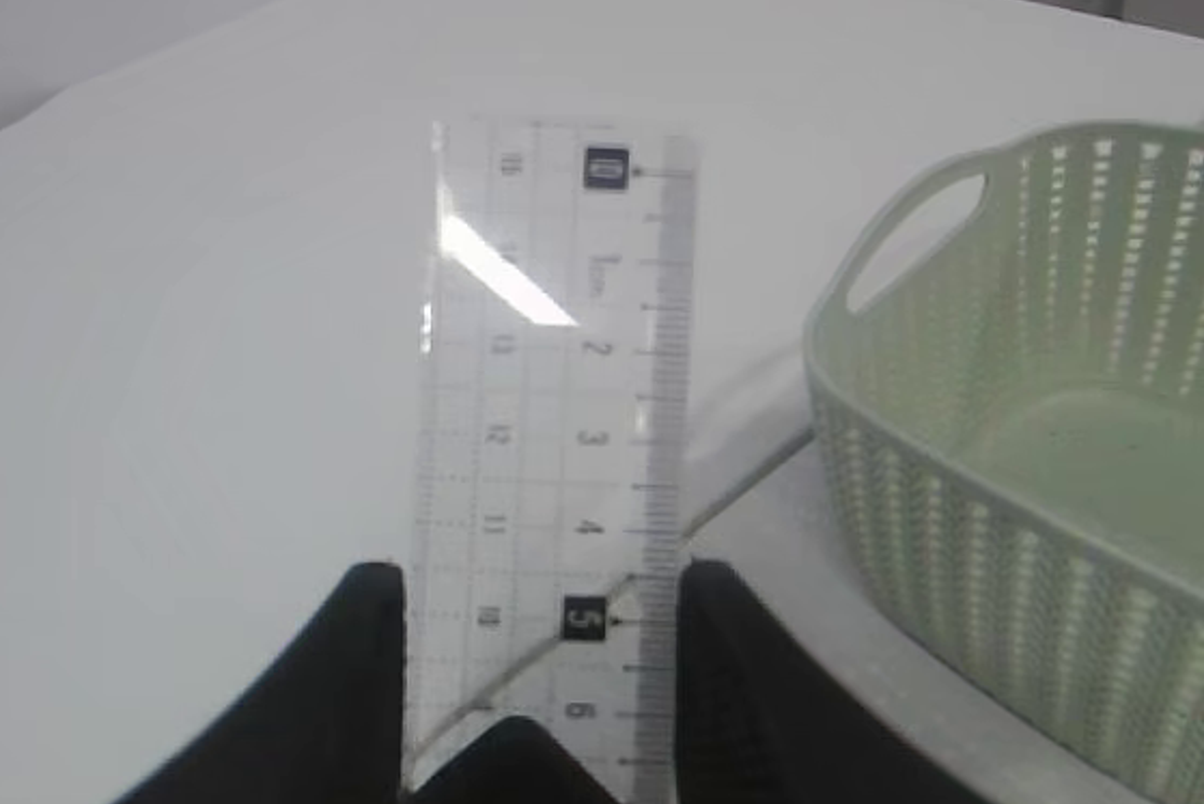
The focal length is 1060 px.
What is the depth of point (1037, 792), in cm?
25.8
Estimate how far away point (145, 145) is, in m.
0.645
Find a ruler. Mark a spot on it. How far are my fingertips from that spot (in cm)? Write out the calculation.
Where the fingertips would meet: at (540, 639), depth ≈ 12.0 cm
Ruler: at (554, 341), depth ≈ 11.6 cm
Ahead = object depth - fingertip depth = 11.6 - 12.0 = -0.4 cm
Right of the fingertips ≈ 0.1 cm
Down from the fingertips ≈ -3.4 cm
Total distance = sqrt(ahead^2 + right^2 + down^2) = sqrt((-0.4)^2 + 0.1^2 + (-3.4)^2) = 3.4 cm
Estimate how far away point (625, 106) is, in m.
0.569
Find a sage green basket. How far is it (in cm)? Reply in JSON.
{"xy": [1009, 402], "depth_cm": 34.9}
